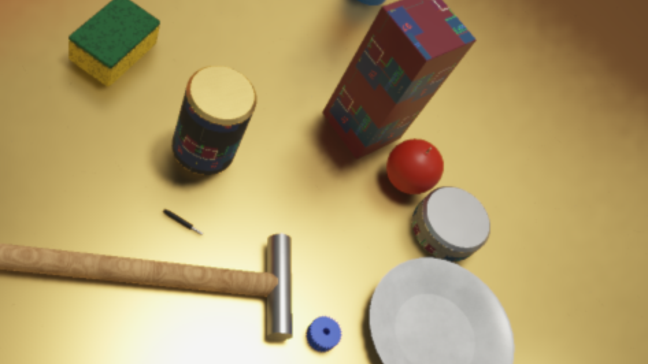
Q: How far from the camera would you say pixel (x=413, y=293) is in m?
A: about 0.802 metres
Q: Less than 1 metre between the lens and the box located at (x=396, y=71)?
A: yes
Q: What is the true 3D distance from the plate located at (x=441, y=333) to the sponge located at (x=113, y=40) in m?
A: about 0.491 metres
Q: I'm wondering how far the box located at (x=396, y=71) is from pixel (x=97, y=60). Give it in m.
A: about 0.329 metres
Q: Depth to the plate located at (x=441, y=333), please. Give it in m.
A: about 0.791 metres
